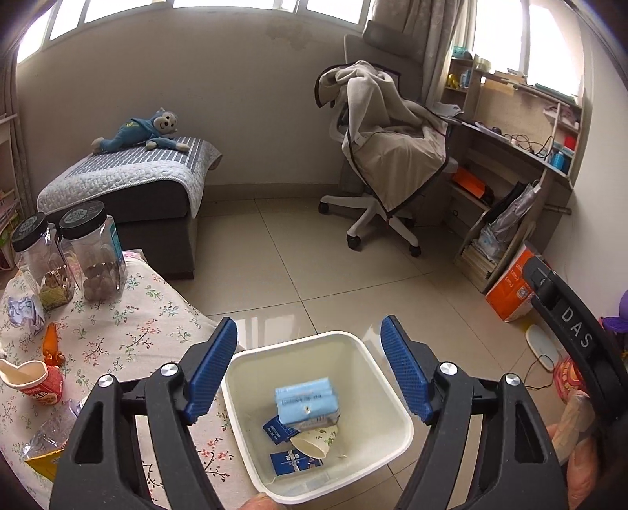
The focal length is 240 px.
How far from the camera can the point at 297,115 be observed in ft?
3.570

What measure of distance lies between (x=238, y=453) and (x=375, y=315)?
64.3 centimetres

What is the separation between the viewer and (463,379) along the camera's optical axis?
0.062m

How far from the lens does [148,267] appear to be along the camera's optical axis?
424 mm

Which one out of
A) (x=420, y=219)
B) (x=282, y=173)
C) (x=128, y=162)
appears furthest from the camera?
(x=420, y=219)

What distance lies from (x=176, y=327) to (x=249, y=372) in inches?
5.24

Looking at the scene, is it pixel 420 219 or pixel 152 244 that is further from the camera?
pixel 420 219

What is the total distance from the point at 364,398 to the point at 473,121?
1.688m

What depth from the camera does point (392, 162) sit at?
2.453 feet

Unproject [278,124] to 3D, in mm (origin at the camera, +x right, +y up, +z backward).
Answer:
(-159, 686, -1089)

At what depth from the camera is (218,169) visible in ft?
3.663

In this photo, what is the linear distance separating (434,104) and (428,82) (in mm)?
149

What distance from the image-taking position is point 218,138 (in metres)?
1.014

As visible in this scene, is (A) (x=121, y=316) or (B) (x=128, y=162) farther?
(B) (x=128, y=162)

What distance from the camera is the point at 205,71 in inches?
30.33

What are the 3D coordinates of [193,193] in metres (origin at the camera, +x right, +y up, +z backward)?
(-0.311, 0.180, -0.582)

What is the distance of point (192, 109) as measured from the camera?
2.845 feet

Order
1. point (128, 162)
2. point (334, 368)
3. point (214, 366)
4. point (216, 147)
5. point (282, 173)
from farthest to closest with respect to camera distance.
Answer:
point (282, 173), point (216, 147), point (128, 162), point (334, 368), point (214, 366)

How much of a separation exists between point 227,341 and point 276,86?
122.9 cm

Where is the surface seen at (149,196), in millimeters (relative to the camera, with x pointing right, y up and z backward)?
(-408, 162, -506)

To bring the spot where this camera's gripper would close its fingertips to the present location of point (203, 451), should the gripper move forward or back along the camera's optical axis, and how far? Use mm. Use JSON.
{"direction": "forward", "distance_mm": 64}

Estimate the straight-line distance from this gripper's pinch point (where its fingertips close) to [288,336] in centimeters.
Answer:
56.2

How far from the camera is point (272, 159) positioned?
1.202 meters

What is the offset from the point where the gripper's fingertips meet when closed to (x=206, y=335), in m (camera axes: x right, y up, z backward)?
(-0.160, -0.083, -0.212)

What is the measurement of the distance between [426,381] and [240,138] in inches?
48.99

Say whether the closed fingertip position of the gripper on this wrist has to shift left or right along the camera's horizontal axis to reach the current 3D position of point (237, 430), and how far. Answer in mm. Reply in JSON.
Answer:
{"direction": "left", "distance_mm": 84}

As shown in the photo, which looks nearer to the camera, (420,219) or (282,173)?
(282,173)
